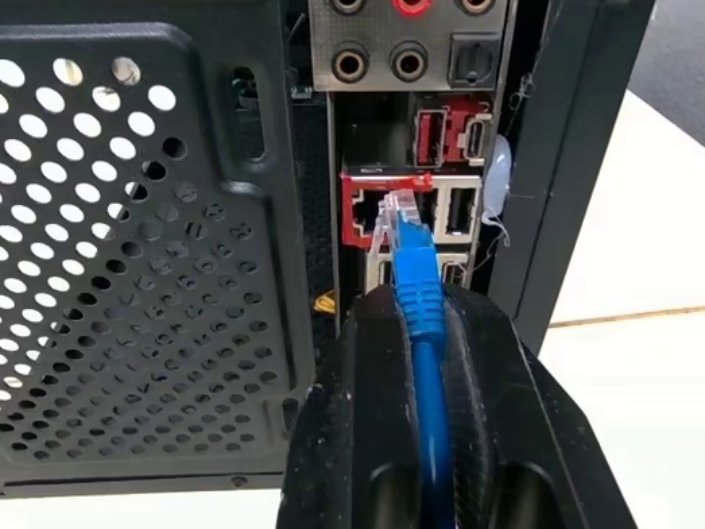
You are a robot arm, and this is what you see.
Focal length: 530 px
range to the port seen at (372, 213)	13 centimetres
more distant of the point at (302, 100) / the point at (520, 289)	the point at (520, 289)
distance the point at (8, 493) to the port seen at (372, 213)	17 centimetres
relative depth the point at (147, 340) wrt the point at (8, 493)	-5 centimetres
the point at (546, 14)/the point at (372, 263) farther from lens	the point at (372, 263)
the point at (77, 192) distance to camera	11 centimetres
